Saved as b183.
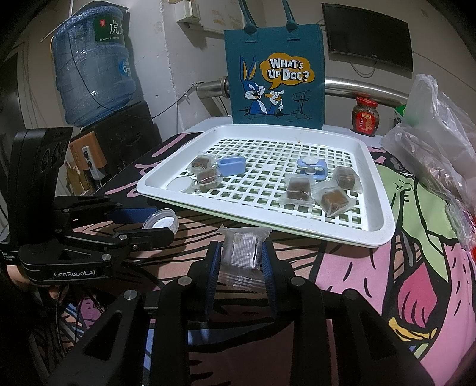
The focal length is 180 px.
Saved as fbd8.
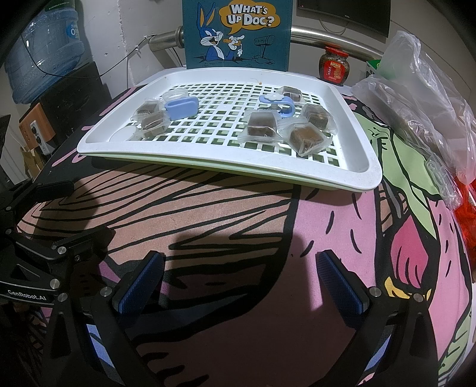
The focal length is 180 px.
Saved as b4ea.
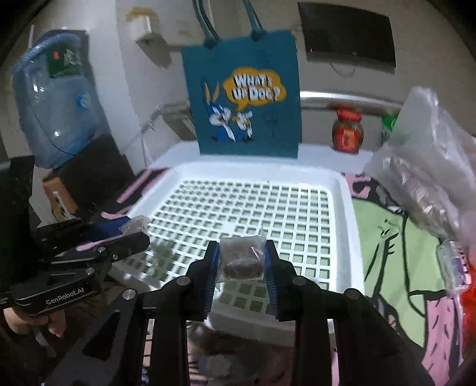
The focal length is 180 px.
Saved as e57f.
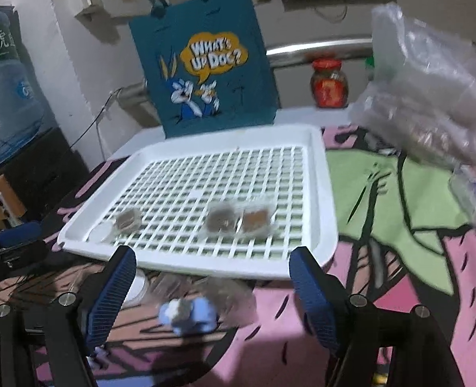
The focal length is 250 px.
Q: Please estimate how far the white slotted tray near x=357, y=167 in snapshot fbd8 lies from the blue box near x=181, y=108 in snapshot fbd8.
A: 198 mm.
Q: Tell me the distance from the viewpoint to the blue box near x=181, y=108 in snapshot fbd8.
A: 190 mm.
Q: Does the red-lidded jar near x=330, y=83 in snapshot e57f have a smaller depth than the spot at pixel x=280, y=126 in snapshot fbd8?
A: No.
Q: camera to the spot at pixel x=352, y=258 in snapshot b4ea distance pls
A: 150 mm.
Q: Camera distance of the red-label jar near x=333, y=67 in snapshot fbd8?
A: 323 mm.
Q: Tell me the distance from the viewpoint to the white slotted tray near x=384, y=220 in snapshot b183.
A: 133 mm.
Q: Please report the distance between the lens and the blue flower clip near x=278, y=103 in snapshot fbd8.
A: 195 mm.
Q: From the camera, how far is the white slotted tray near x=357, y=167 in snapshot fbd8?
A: 135 mm.
